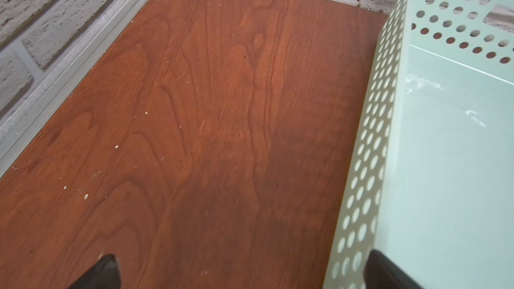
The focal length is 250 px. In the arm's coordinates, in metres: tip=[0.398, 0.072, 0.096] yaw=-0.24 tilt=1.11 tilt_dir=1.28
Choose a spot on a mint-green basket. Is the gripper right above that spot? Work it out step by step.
Mint-green basket: at (479, 160)
Where the gripper would land: (232, 283)
Offset right in the image ≈ 0.225 m
Offset up in the image ≈ 0.089 m
Image right, in the arm's axes = (cos(yaw), sin(yaw)) = (cos(-0.24), sin(-0.24)) = (0.971, -0.238)
Image up, in the arm's axes = (-sin(yaw), cos(yaw)) = (0.238, 0.971)
Move = offset right × image right + offset up × image up = 0.225 × (0.971, -0.238) + 0.089 × (0.238, 0.971) = (0.240, 0.033) m
Target = tip + move = (0.398, 0.072) + (0.240, 0.033) = (0.638, 0.105) m
Distance to move = √(0.240² + 0.033²) = 0.242 m
Lined up (within 0.02 m)? 0.242 ≥ 0.02, so no
